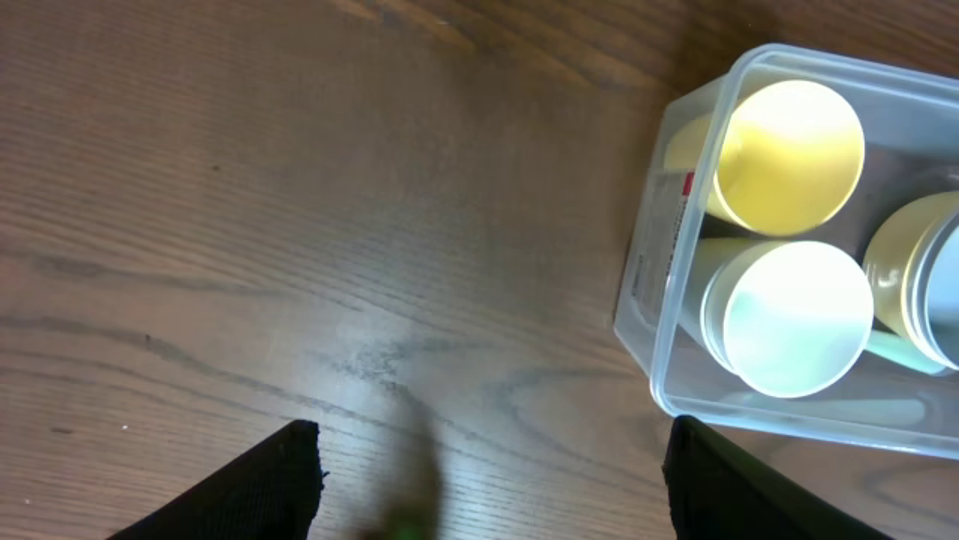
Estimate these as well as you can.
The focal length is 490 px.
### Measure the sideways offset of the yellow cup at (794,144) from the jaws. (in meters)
right by 0.175 m

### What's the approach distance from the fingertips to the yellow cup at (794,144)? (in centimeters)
20.4 cm

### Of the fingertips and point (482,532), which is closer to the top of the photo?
the fingertips

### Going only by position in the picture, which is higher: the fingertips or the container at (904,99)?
the container at (904,99)

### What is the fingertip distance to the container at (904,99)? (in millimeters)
285 mm

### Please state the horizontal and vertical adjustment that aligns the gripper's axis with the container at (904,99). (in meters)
right by 0.212 m, up by 0.043 m

